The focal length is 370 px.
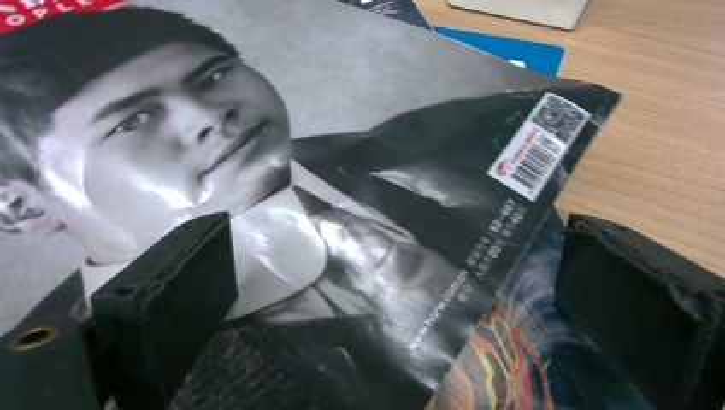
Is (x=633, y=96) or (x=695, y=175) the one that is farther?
(x=633, y=96)

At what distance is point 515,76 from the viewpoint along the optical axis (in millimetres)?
127

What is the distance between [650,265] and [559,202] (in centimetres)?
10.6

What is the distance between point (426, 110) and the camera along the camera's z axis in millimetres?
124

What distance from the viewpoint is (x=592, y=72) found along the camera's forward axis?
0.199 meters

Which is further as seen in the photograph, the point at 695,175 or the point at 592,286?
the point at 695,175

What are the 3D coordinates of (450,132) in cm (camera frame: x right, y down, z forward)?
(2.8, -2.3, 11.8)

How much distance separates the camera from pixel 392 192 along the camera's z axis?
11.0 cm

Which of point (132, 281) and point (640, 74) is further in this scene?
point (640, 74)

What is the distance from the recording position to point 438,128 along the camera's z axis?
0.120 meters

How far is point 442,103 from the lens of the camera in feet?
0.409

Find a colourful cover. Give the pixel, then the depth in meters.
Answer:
[503,359], 0.086 meters

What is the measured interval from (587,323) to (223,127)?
0.114 metres

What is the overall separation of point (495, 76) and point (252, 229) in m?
0.095

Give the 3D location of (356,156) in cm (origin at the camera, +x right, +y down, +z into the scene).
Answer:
(-0.2, -1.5, 11.9)

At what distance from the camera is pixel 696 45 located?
0.648ft

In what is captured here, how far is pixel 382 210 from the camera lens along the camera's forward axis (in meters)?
0.106

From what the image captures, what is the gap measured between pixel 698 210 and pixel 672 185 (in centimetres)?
1.4
